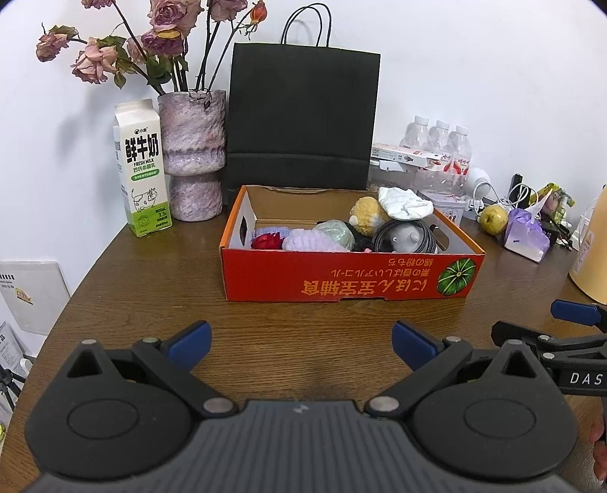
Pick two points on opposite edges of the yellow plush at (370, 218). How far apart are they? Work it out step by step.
Real size ≈ 4.9 cm
Edges: (355, 203), (379, 227)
Size in pixels = √((379 − 355)² + (227 − 203)²) = 34 px
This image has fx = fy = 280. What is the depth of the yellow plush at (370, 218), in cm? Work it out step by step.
Depth = focal length × real size ÷ size in pixels = 280 × 4.9 ÷ 34 = 40.4 cm
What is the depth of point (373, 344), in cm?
27.1
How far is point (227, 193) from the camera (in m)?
0.48
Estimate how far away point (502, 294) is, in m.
0.35
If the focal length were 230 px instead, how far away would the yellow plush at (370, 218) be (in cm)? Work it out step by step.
Depth = focal length × real size ÷ size in pixels = 230 × 4.9 ÷ 34 = 33.1 cm
